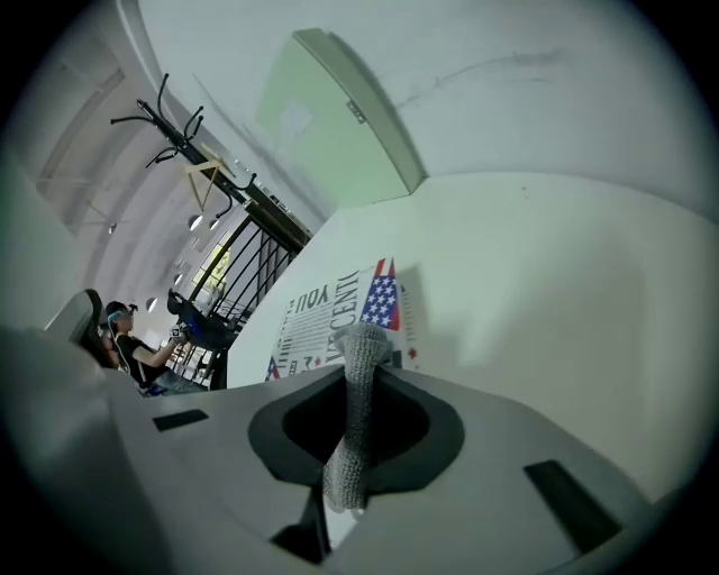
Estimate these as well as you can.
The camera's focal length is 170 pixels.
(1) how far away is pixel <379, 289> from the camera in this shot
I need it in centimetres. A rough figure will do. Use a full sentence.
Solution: In camera coordinates, pixel <379, 289> has a depth of 15 cm.
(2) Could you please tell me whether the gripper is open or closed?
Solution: It looks closed.
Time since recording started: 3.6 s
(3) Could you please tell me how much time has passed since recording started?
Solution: 3.6 seconds
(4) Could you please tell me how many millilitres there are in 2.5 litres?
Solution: There are 2,500 millilitres in 2.5 litres.
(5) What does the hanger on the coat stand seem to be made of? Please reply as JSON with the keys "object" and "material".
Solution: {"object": "hanger", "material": "wood"}
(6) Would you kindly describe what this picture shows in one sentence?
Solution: A fisheye view over a gripper shows a pale surface with an item printed with newspaper-style text and a stars-and-stripes design, a pale green boxy object, a dark coat stand, and a seated person in the background.
